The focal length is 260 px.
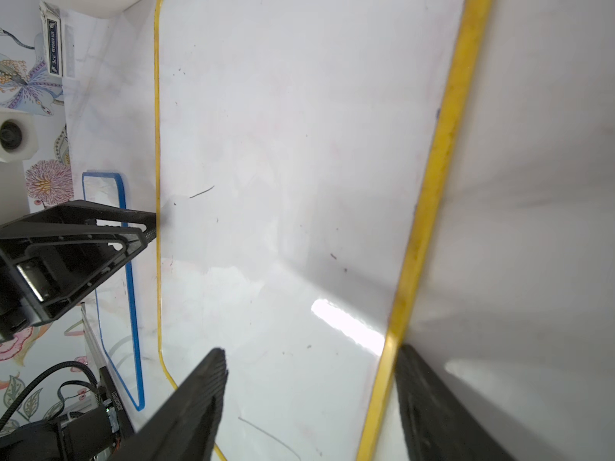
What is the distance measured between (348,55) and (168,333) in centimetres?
25.6

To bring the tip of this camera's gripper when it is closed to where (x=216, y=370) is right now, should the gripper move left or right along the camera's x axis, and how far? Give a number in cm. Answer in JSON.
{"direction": "left", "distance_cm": 3.3}

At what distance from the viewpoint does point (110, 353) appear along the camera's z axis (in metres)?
0.439

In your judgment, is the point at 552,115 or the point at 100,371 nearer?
the point at 552,115

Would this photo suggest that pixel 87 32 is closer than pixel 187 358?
No

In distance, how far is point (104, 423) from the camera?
0.441 meters

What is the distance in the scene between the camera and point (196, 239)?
0.182 meters

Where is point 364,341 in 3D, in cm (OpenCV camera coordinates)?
(2.3, 4.2, 10.5)

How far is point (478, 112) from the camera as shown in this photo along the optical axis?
6.8 centimetres

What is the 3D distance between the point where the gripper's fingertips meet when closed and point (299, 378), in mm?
44

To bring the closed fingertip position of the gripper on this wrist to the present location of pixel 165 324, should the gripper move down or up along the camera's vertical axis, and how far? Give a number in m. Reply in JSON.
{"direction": "down", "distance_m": 0.035}

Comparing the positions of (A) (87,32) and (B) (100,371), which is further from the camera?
(B) (100,371)

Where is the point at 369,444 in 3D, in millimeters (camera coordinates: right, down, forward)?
(26, 84, 111)

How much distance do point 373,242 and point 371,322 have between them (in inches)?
1.19

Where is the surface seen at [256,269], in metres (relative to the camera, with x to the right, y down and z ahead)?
(-0.028, 0.019, 0.142)

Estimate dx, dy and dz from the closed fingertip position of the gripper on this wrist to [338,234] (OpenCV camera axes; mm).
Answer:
(11, -46, 8)

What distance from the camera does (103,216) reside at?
0.208m

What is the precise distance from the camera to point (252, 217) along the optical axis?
0.453 feet

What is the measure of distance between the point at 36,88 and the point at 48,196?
0.201m

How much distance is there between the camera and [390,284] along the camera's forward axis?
0.310 feet

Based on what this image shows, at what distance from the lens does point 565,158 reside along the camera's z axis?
5.9 centimetres

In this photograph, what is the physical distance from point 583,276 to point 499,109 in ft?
0.141

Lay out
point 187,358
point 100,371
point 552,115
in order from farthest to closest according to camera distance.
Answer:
1. point 100,371
2. point 187,358
3. point 552,115

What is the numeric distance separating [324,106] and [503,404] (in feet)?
0.354

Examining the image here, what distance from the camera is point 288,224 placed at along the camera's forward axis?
0.122 meters

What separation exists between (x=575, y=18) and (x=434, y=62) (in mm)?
29

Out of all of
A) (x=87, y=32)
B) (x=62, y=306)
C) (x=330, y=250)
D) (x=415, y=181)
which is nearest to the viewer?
(x=415, y=181)
